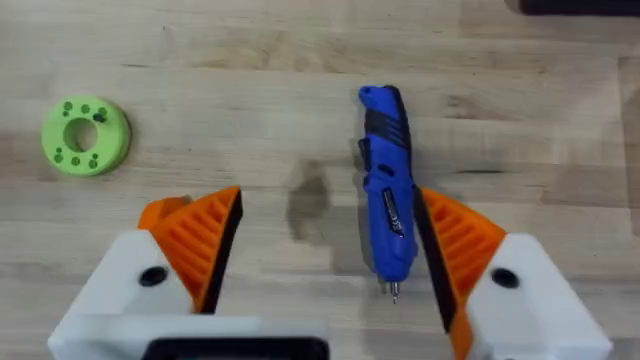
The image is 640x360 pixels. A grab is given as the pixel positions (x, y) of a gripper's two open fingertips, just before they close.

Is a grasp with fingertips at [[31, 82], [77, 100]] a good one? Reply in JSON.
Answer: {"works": false, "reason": "finger_hits_object"}

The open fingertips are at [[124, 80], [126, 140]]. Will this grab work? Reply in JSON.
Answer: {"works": false, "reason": "finger_hits_object"}

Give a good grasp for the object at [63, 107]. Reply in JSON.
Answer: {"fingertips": [[90, 136], [100, 90]]}

